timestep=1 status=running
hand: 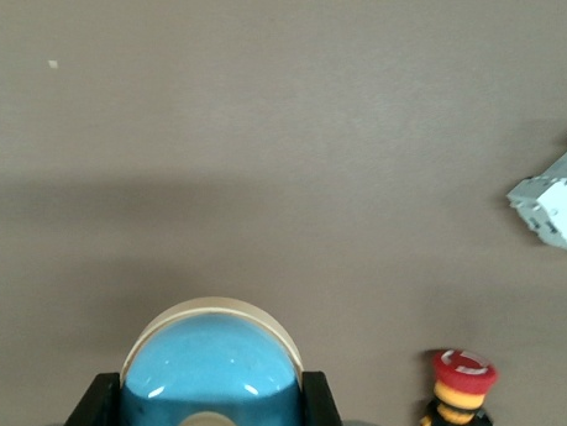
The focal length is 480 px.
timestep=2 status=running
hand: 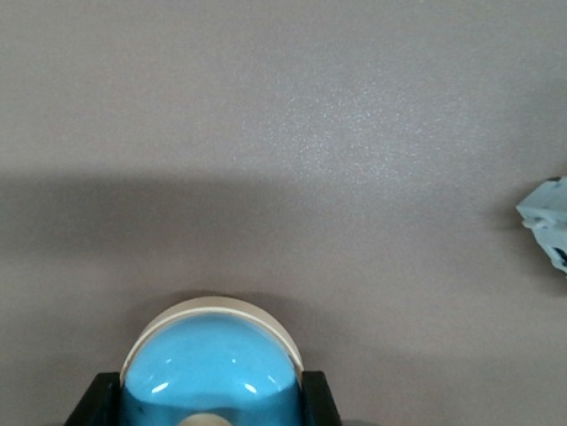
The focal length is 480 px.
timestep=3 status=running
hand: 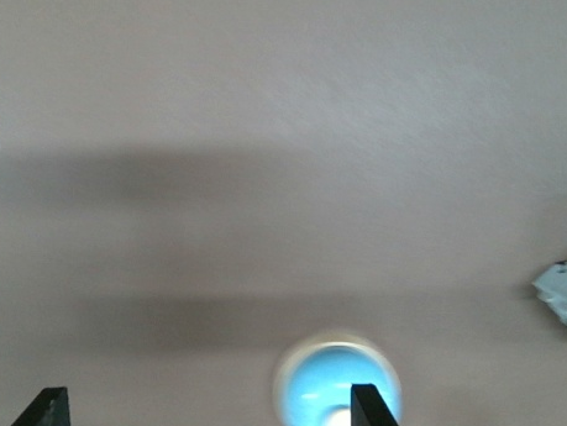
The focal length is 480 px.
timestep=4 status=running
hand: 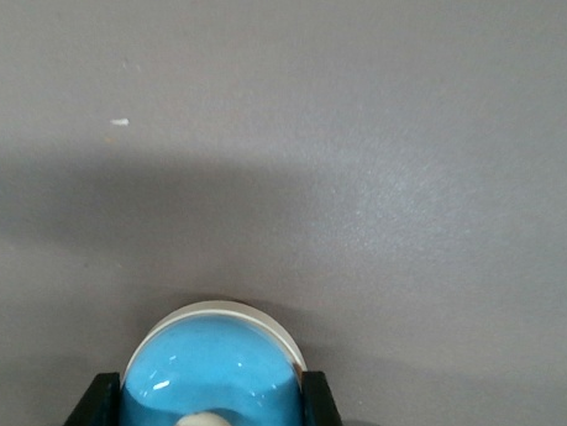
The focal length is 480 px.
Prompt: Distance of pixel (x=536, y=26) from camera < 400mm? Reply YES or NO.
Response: YES

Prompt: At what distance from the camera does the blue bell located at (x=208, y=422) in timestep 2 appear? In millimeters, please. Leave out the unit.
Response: 130

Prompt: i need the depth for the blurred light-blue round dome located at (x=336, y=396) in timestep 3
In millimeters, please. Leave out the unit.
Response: 240

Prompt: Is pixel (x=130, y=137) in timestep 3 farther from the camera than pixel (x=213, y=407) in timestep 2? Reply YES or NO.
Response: YES

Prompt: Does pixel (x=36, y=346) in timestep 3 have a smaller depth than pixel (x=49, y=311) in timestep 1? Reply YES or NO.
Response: YES

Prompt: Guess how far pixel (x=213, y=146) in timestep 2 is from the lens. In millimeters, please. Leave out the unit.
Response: 173

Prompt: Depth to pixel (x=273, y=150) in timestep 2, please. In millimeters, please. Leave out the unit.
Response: 175

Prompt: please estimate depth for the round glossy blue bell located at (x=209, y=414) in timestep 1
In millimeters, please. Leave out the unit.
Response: 131

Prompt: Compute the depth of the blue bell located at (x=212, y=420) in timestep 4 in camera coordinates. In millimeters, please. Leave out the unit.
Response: 127

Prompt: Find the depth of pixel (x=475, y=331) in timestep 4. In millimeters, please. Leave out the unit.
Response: 183

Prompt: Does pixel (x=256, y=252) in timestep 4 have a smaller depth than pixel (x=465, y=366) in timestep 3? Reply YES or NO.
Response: YES

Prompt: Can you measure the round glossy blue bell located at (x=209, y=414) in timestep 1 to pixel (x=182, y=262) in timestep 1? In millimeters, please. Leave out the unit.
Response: 188

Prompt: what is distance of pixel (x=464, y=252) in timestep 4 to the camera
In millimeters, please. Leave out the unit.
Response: 182

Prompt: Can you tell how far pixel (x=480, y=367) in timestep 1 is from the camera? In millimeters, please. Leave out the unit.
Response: 310

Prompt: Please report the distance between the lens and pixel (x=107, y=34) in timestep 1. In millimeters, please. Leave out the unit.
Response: 293

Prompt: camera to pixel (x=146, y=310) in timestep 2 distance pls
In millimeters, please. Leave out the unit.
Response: 176

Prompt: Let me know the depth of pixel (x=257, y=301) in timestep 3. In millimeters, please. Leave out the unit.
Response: 260

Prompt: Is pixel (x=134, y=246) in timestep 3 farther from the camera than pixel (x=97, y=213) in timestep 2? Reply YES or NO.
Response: YES

